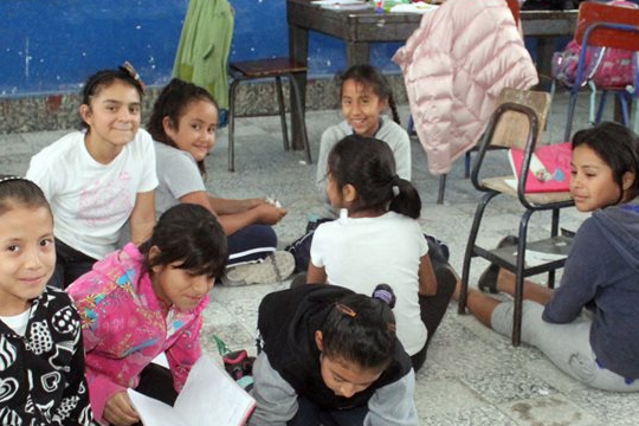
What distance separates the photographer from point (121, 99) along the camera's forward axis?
3.49 metres

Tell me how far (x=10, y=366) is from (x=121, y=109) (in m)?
1.39

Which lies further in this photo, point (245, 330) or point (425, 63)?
point (425, 63)

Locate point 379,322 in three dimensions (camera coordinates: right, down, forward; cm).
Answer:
(13, 23, 249)

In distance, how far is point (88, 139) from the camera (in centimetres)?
361

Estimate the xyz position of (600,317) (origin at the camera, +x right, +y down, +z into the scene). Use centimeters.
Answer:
(79, 30, 327)

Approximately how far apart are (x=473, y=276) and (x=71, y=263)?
155 centimetres

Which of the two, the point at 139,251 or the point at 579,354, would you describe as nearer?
the point at 139,251

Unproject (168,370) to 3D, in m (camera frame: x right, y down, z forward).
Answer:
(-0.39, 0.41, 3.04)

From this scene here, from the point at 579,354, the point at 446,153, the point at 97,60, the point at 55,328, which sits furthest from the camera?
the point at 97,60

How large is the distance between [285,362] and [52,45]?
445 centimetres

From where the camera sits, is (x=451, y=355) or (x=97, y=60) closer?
(x=451, y=355)

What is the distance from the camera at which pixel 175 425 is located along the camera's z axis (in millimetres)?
2745

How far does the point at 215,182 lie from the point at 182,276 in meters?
3.06

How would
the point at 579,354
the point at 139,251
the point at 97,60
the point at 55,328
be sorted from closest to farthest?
the point at 55,328 < the point at 139,251 < the point at 579,354 < the point at 97,60

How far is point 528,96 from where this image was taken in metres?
4.17

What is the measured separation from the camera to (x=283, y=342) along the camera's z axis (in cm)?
273

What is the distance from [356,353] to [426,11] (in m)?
3.55

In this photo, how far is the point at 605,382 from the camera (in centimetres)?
330

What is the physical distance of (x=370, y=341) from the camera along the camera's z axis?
2.44 metres

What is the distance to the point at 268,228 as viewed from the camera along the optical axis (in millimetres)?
4319

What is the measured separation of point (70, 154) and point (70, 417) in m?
1.36

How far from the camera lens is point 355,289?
10.3ft
